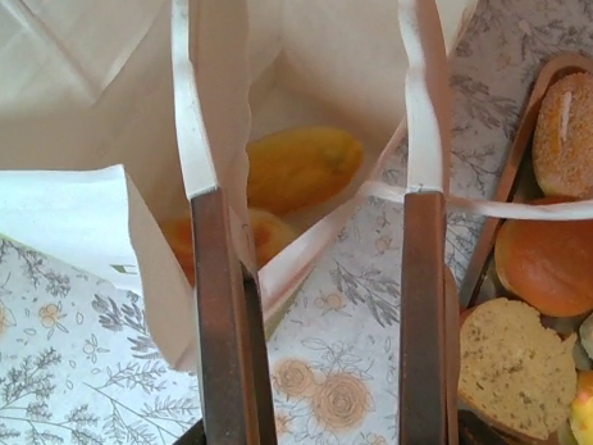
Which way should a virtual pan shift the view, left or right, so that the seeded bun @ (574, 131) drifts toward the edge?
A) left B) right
A
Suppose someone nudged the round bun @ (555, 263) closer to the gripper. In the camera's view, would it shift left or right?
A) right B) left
B
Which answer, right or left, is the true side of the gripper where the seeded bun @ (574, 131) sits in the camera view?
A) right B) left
A
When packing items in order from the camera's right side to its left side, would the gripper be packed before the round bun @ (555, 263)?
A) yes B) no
B
